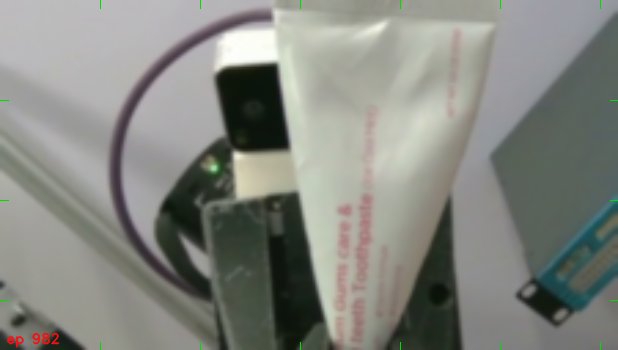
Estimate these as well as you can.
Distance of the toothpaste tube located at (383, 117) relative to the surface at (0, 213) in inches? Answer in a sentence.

In the real scene, the surface at (0, 213) and the toothpaste tube located at (383, 117) are separated by 37.2 in, point to point.

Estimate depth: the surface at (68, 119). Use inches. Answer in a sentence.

From the lens, the surface at (68, 119) is about 31.2 in away.

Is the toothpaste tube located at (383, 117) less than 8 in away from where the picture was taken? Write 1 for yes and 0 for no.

1

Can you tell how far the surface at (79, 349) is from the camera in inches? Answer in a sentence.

The surface at (79, 349) lies at roughly 48.8 in from the camera.

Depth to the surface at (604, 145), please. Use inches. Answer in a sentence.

The surface at (604, 145) lies at roughly 17.6 in from the camera.

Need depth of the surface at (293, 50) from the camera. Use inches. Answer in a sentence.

The camera is separated from the surface at (293, 50) by 4.9 in.

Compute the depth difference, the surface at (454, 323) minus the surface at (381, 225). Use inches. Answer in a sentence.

The extra depth of the surface at (454, 323) over the surface at (381, 225) is 2.5 in.

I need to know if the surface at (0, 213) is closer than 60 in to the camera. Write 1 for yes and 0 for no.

1

